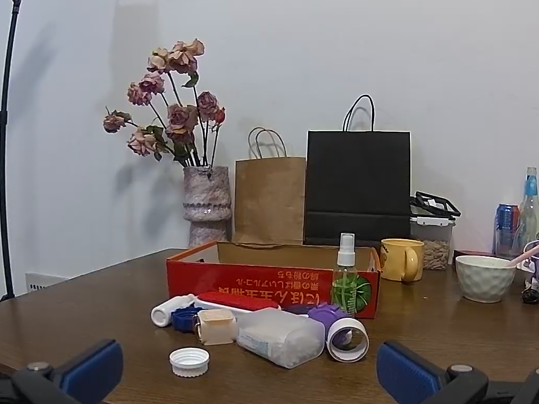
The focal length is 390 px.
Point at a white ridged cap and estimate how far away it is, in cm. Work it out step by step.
Pixel: (189, 362)
Endpoints: (169, 362), (208, 362)
Span in the image = 208 - 169 = 39 px
Actual span ≈ 4.0 cm
Depth = focal length · actual span / span in the image = 390 · 4.0 / 39 = 40.0 cm
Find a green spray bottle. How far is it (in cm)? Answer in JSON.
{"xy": [345, 277], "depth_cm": 49.3}
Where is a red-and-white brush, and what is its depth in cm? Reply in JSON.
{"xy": [238, 300], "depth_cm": 53.9}
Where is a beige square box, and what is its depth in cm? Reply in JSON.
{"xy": [218, 327], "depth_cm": 46.0}
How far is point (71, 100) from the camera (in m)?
1.28
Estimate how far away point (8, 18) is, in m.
1.35
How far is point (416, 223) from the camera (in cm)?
86.2
